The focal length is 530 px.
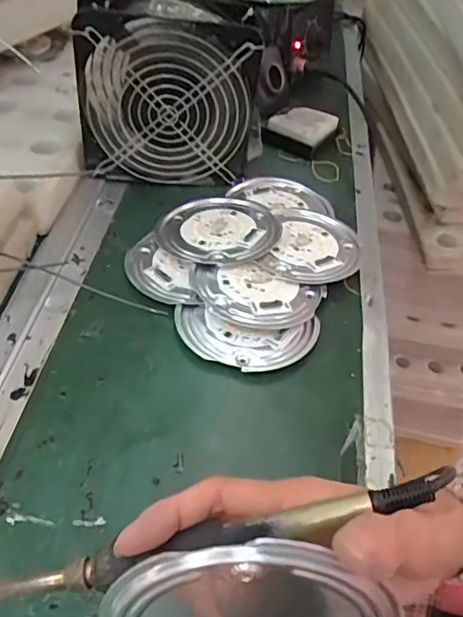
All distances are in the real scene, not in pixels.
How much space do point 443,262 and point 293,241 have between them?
0.337 m

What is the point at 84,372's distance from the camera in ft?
1.203

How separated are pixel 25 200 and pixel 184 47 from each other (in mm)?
177

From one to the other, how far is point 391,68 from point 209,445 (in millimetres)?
769

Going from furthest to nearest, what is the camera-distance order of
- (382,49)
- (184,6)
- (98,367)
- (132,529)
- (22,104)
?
(382,49) > (22,104) > (184,6) > (98,367) > (132,529)

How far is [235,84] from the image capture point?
0.452 metres

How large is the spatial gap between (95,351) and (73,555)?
14.0 centimetres

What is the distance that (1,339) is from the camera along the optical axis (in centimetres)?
37.4

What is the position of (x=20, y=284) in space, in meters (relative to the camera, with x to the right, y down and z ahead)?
(-0.161, -0.018, 0.411)

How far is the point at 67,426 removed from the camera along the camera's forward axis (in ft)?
1.110

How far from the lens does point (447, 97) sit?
2.290 ft

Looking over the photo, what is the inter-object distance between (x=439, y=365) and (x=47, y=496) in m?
0.874

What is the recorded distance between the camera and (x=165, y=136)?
1.578 ft

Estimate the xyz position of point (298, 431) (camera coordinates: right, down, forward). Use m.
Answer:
(0.044, 0.080, 0.344)

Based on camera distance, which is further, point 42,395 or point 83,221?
point 83,221

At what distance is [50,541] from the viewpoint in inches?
11.39

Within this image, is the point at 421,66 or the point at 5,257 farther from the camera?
the point at 421,66

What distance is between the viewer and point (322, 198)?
20.60 inches

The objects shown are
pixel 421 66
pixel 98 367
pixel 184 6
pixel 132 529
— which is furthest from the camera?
pixel 421 66

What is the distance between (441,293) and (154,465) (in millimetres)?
680

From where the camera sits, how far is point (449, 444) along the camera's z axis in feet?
4.009

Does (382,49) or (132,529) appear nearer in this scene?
(132,529)

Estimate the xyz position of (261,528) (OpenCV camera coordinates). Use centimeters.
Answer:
(1.2, 8.8, 21.2)
